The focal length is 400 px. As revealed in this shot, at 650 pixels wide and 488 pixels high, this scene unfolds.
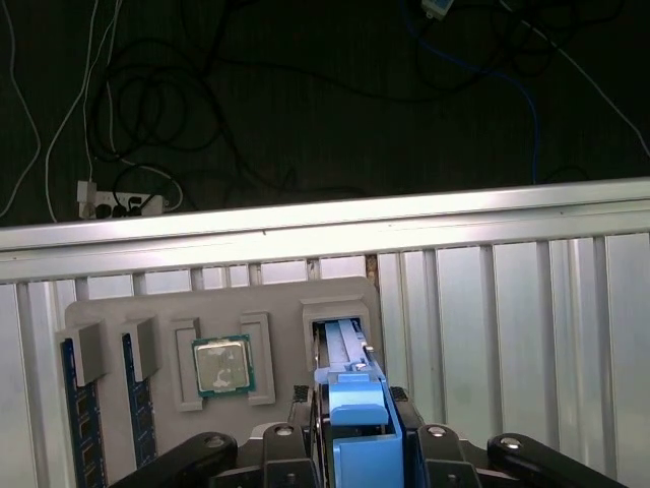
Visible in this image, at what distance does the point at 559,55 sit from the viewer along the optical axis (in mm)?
1095

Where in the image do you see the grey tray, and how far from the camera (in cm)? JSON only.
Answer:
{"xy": [259, 306], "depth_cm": 26.7}

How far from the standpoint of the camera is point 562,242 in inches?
10.91

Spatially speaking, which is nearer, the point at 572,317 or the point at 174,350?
the point at 174,350

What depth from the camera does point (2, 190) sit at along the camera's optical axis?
1.10 metres

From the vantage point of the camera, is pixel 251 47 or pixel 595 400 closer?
pixel 595 400

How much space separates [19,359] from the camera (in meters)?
0.27

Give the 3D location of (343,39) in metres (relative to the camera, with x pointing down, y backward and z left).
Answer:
(-0.567, -1.078, -0.051)

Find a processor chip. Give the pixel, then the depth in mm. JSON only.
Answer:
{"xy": [221, 364], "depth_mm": 256}

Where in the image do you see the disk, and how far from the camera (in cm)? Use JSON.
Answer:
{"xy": [352, 408], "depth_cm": 12.4}

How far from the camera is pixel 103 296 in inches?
10.68

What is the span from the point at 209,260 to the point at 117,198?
0.95 metres

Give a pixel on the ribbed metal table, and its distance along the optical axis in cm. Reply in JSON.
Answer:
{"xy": [508, 306], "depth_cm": 27.9}

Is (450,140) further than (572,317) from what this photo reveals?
Yes

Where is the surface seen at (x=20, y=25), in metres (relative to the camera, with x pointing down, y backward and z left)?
(-0.606, -1.082, 0.826)

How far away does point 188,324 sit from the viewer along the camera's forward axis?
259 millimetres

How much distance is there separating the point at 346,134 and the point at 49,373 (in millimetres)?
940

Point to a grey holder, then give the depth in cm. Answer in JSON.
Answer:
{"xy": [339, 307], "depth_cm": 25.2}

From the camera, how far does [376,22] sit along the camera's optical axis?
1078 millimetres

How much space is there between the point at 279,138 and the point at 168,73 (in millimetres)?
351

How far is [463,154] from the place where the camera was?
43.28 inches
